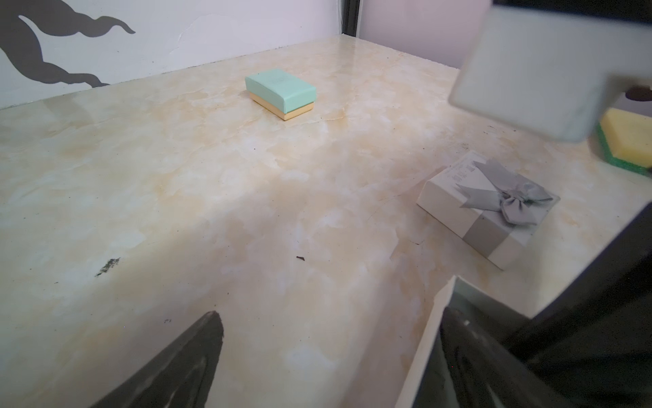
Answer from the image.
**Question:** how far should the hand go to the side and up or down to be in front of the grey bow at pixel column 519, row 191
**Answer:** Correction is 0.152 m right and 0.008 m up.

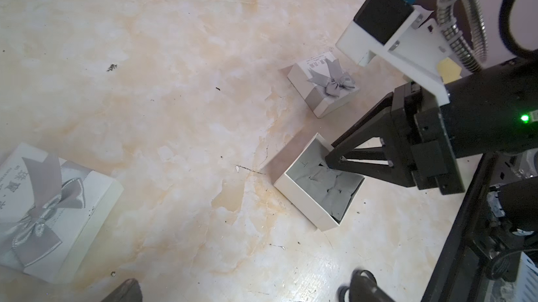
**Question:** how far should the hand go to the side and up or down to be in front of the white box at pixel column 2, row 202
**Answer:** Correction is 0.162 m left and 0.002 m up.

